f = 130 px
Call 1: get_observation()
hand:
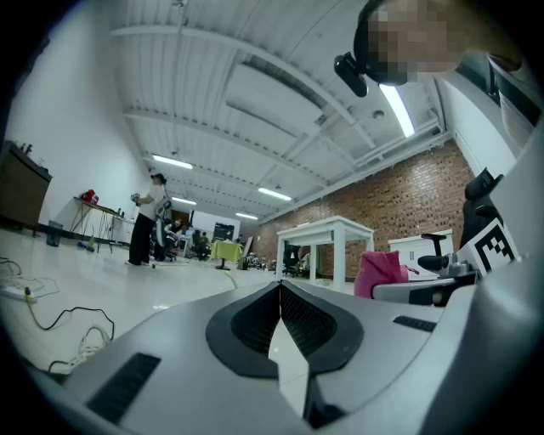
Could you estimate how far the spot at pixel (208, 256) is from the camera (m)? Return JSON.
{"answer_m": 4.85}

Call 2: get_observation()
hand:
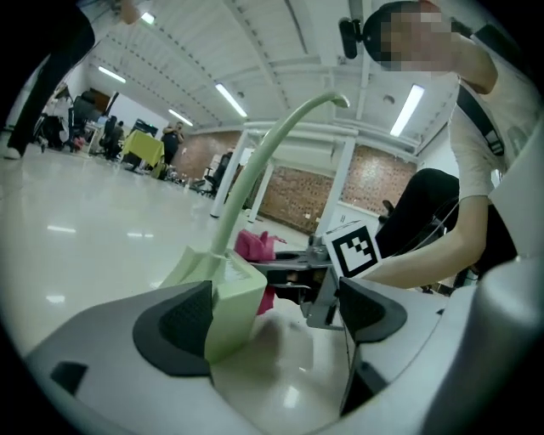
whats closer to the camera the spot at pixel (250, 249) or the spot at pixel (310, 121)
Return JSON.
{"answer": "spot at pixel (250, 249)"}

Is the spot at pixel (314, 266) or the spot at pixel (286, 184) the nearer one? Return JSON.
{"answer": "spot at pixel (314, 266)"}

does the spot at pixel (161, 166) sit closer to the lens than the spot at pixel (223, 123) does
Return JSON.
{"answer": true}

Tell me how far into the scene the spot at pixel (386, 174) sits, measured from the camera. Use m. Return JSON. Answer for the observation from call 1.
{"answer_m": 2.28}

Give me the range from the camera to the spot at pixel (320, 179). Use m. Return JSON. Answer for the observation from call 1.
{"answer_m": 3.70}

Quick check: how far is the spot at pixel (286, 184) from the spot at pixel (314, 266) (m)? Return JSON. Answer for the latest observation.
{"answer_m": 2.99}

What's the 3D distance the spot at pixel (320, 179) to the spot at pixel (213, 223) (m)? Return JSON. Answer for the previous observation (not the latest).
{"answer_m": 5.27}

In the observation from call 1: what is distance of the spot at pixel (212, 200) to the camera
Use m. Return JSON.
{"answer_m": 5.93}

